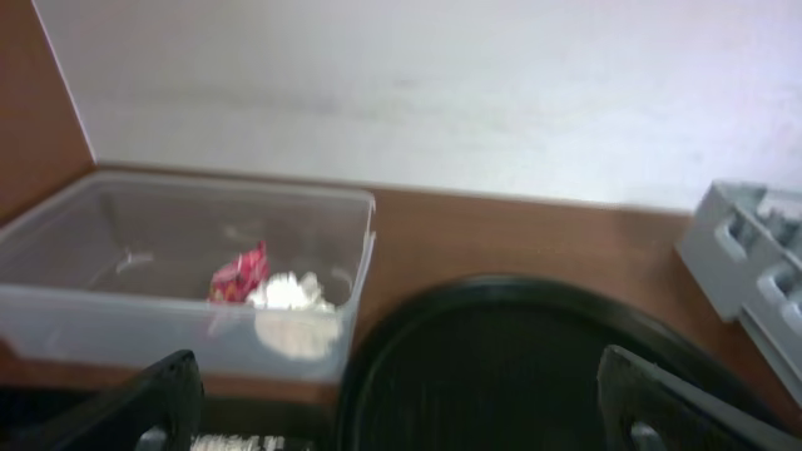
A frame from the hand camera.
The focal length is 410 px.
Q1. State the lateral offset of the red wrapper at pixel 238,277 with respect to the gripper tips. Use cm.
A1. 16.5 cm left, roughly.

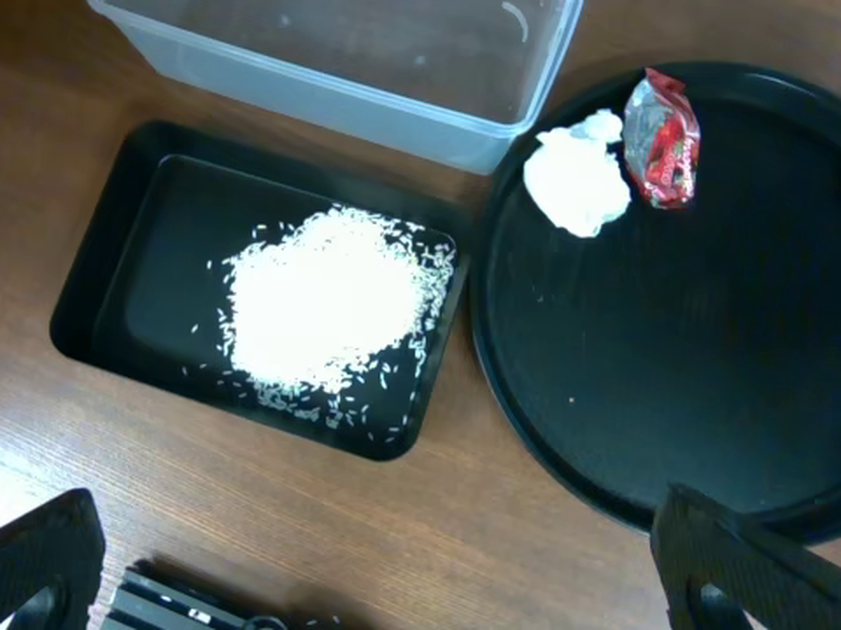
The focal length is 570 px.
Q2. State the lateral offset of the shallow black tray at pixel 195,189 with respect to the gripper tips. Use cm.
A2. 14.7 cm left, roughly.

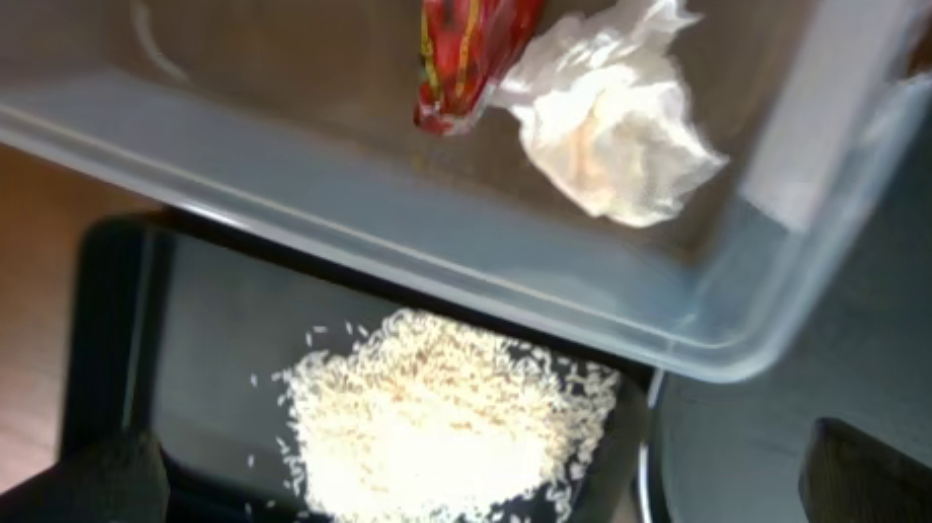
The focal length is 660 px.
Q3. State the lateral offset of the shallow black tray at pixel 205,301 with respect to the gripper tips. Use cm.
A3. 14.6 cm left, roughly.

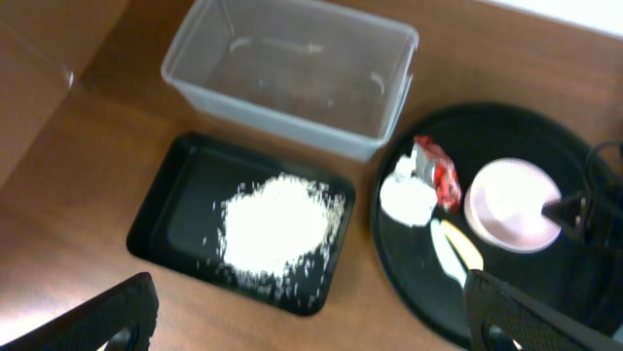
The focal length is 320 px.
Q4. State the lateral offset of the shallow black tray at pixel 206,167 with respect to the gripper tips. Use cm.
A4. 15.8 cm left, roughly.

